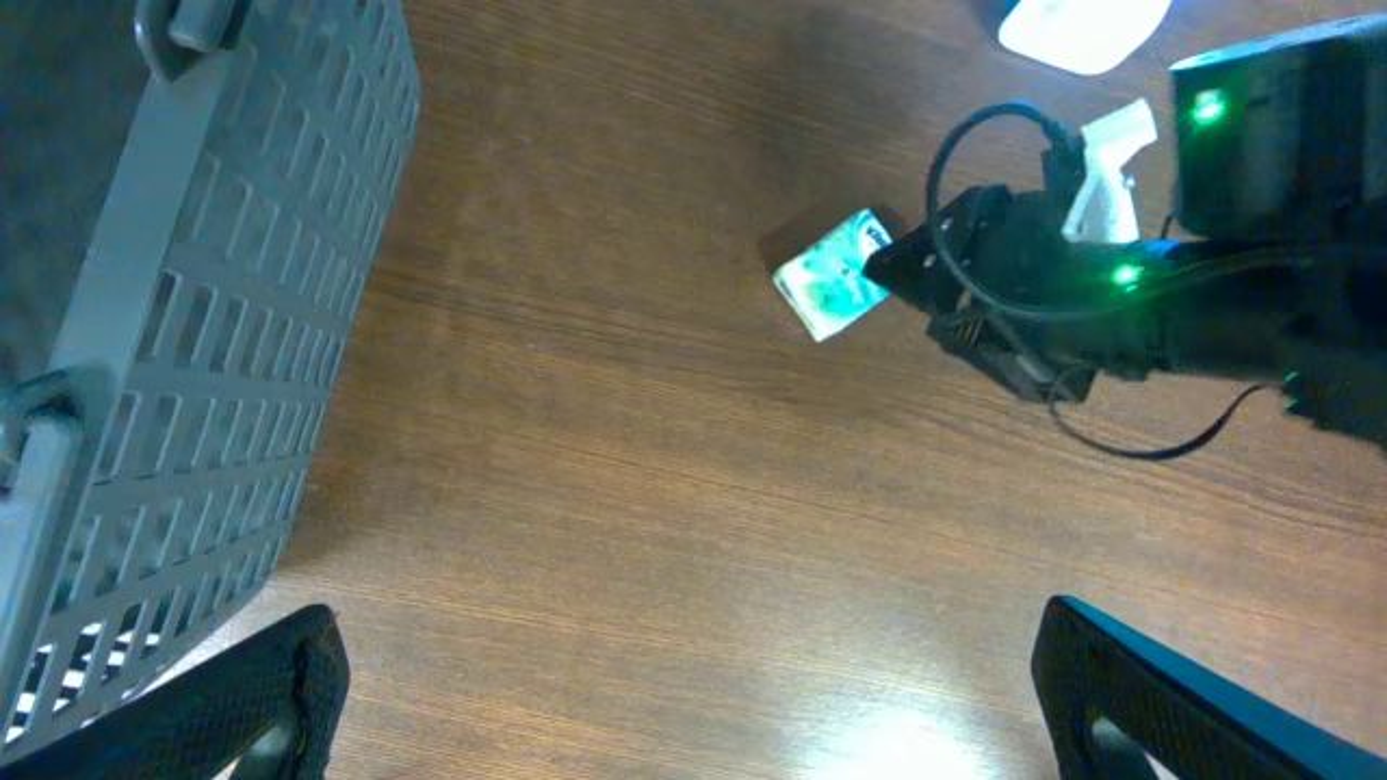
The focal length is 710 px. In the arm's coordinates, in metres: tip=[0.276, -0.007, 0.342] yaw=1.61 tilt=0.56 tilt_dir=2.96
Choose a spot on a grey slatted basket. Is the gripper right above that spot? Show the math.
Grey slatted basket: pixel (157, 484)
Going straight down, the gripper lands at: (617, 491)
Gap right in the picture ≈ -0.161 m
Gap up in the picture ≈ 0.013 m
Picture right, in the arm's axes = (cos(yaw), sin(yaw)) = (cos(1.61), sin(1.61)) = (-0.039, 0.999)
Picture up, in the arm's axes = (-sin(yaw), cos(yaw)) = (-0.999, -0.039)
Move = gap right × picture right + gap up × picture up = -0.161 × (-0.039, 0.999) + 0.013 × (-0.999, -0.039) = (-0.007, -0.161) m
Target = tip + move = (0.276, -0.007) + (-0.007, -0.161) = (0.269, -0.168) m
Length of the move = √((-0.007)² + (-0.161)²) = 0.161 m
Lined up (within 0.02 m)? 0.161 ≥ 0.02, so no
